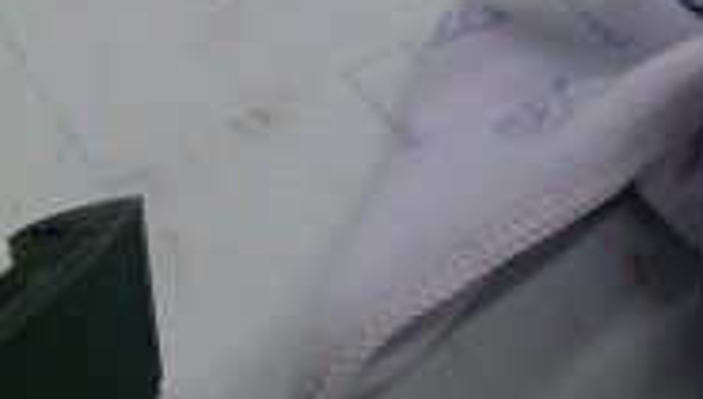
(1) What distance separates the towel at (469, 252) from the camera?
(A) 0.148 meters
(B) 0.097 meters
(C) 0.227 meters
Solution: A
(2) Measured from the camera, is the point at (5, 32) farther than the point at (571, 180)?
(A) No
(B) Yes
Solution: B
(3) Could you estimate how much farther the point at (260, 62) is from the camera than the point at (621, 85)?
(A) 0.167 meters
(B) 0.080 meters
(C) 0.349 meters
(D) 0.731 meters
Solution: B
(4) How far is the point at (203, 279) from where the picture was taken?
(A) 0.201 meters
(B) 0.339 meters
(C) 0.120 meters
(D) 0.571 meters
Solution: A
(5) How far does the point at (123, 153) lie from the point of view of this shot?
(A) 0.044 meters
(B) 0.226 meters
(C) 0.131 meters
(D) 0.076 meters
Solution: B
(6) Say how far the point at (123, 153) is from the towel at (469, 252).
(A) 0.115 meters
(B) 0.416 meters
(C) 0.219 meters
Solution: A
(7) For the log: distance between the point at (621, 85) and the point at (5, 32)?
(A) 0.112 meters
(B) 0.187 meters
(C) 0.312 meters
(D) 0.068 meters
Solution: B
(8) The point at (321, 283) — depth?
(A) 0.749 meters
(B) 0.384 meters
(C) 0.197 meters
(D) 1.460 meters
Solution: C
